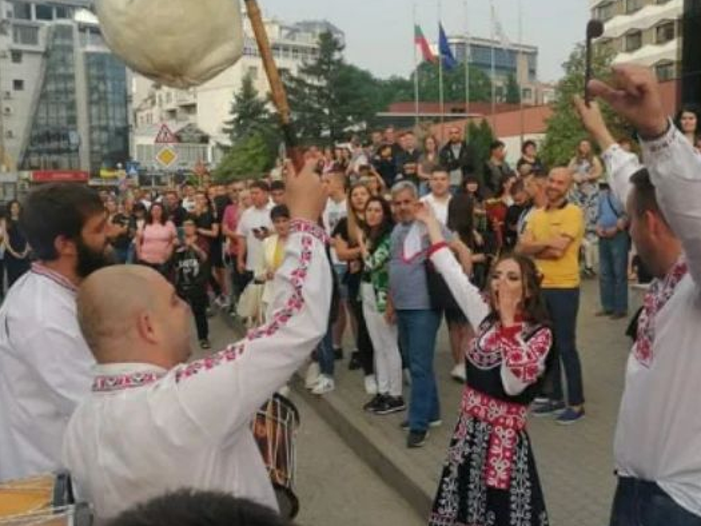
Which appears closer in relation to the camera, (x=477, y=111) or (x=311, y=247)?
(x=311, y=247)

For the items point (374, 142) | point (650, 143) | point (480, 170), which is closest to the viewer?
point (650, 143)

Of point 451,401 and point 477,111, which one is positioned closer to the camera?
point 451,401

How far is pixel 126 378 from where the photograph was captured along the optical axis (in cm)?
219

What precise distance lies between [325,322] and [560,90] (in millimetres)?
42171

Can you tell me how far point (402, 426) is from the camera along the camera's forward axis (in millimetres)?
7055

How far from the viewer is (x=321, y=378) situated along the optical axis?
28.5ft

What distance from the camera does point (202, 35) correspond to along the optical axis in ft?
8.05

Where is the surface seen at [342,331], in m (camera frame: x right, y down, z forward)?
(-0.09, 0.79, 10.10)

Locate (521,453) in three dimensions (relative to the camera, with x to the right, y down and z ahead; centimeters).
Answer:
(76, 84, 385)

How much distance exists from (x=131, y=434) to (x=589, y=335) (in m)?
8.54

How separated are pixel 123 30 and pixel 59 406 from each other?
4.58 ft

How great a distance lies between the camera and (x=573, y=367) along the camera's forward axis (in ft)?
22.4

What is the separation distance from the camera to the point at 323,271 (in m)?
2.31

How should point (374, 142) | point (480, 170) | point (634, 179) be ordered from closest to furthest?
point (634, 179)
point (480, 170)
point (374, 142)

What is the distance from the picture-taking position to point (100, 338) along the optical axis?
7.35 ft

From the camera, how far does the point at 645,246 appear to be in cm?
260

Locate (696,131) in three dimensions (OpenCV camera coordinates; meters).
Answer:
(3.77, -1.43, 9.34)

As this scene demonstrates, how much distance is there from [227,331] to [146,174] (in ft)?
197

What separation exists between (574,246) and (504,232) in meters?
4.61

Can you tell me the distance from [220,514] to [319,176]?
1.40 m

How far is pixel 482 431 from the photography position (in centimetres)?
395

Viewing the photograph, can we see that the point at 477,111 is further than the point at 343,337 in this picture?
Yes
